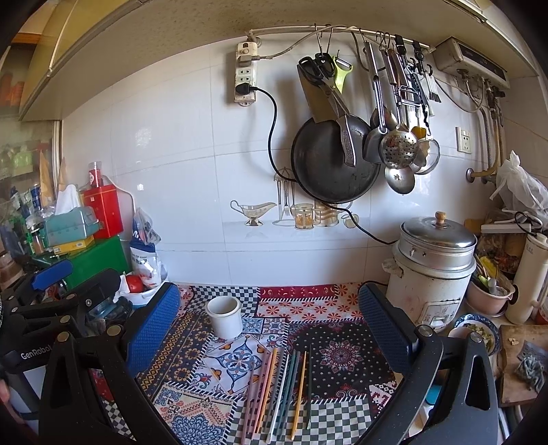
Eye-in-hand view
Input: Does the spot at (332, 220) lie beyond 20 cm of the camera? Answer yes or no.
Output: yes
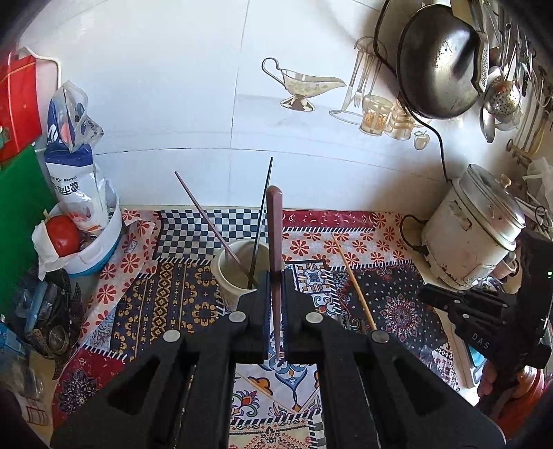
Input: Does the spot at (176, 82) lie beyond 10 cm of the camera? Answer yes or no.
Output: yes
